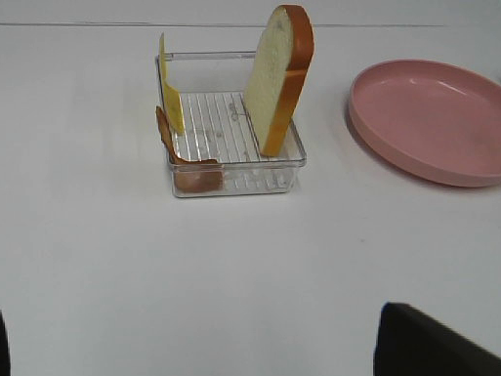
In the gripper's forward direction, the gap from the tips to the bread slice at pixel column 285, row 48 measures 15 in.
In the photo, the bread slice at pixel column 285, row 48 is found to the right of the gripper.
